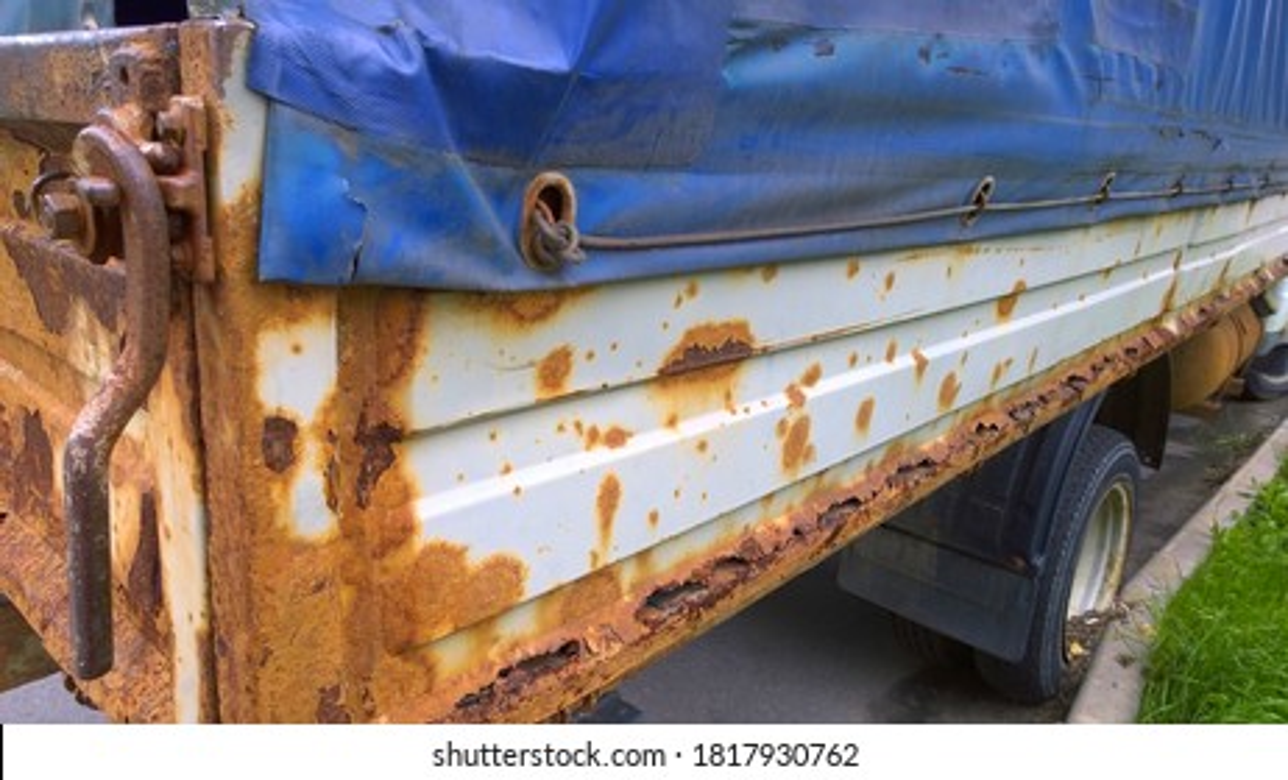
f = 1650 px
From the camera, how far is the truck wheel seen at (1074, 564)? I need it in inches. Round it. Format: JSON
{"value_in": 161}
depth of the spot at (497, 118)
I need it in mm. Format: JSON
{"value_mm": 1786}
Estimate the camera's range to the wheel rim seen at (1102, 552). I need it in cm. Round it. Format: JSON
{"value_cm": 463}
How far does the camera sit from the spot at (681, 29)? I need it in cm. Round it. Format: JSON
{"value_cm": 198}
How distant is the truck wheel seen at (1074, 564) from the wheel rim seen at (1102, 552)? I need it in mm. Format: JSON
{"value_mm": 591}
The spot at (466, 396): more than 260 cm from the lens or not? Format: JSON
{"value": false}
